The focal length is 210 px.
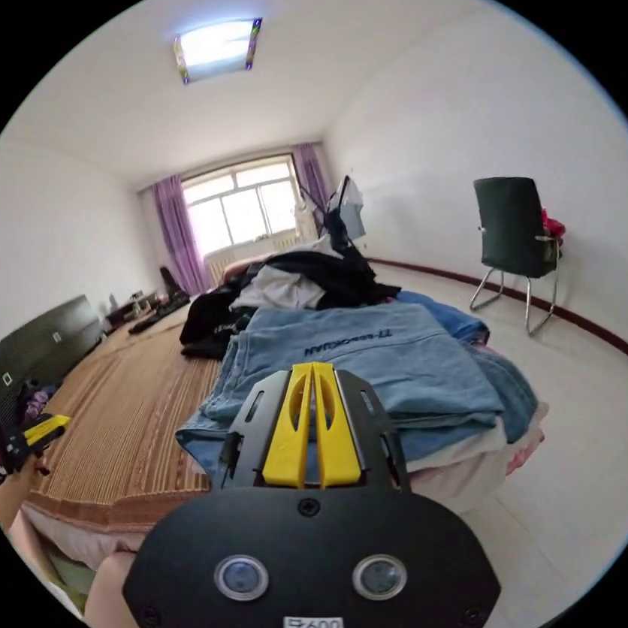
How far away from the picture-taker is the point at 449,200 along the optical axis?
1.811 metres

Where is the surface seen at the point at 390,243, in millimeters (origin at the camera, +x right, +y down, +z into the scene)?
(1137, -1075, 3009)

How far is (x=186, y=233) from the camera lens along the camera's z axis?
10.440ft

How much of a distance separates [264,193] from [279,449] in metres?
4.304

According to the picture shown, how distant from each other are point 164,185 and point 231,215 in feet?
4.525

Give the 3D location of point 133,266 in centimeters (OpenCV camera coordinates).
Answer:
(-258.2, -77.5, 240.6)

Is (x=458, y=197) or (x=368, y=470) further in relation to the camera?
(x=458, y=197)

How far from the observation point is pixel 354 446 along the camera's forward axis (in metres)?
0.064

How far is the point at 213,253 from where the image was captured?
3.528 meters

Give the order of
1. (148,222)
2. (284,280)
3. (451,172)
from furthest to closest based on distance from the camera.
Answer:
1. (148,222)
2. (451,172)
3. (284,280)

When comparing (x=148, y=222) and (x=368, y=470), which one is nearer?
(x=368, y=470)

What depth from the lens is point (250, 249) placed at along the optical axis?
12.165ft

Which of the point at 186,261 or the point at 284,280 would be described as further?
the point at 186,261

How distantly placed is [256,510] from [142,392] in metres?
0.650

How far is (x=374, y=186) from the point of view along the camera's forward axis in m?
2.786

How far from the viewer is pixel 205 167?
9.879ft

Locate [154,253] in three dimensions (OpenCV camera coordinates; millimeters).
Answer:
(-2766, -1141, 3077)

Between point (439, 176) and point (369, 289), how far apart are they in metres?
2.199

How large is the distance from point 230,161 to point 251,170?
42.3cm

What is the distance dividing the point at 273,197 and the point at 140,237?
2.409 meters

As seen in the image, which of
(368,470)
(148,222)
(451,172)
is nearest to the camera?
(368,470)

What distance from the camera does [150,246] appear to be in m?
3.006

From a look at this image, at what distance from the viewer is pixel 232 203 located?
3484mm
